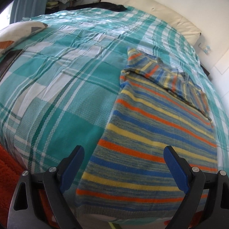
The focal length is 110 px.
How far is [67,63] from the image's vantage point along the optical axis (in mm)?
214

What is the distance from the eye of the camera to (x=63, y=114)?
0.154 meters

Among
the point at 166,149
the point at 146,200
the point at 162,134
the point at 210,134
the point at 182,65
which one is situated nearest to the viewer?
the point at 166,149

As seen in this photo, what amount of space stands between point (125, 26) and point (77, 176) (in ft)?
3.118

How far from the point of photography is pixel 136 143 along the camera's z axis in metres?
0.163

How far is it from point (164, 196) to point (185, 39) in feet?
6.064

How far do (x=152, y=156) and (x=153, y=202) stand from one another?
83 millimetres

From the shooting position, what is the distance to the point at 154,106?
215mm

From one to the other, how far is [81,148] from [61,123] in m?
0.065

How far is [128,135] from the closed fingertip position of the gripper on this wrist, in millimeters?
38

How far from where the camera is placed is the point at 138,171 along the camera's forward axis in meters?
0.144

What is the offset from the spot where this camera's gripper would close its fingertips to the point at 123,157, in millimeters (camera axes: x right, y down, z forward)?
(2, 24, 18)

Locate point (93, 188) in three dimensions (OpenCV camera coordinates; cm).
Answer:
(-3.2, 10.1, 12.2)

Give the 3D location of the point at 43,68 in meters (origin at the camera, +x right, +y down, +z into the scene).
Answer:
(-0.158, -0.100, 0.186)

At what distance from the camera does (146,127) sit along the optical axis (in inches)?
7.23

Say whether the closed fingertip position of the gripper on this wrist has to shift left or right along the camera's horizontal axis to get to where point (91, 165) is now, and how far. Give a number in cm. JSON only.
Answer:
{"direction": "left", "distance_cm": 4.3}

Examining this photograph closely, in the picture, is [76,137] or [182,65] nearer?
[76,137]

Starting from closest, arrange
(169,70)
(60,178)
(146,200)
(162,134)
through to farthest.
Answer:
1. (60,178)
2. (146,200)
3. (162,134)
4. (169,70)

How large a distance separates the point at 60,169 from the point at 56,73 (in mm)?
191

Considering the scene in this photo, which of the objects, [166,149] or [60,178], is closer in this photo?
[60,178]

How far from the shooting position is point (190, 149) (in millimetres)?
185

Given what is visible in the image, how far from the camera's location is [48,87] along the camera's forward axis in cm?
16.8

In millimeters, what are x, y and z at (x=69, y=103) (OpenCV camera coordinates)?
(-73, -17, 165)

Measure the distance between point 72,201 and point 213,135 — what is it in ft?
1.458

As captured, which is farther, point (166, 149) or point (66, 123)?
point (66, 123)

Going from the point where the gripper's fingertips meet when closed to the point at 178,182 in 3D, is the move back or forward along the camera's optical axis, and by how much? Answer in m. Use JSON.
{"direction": "back", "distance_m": 0.067}

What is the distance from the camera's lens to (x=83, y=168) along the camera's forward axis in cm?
13.2
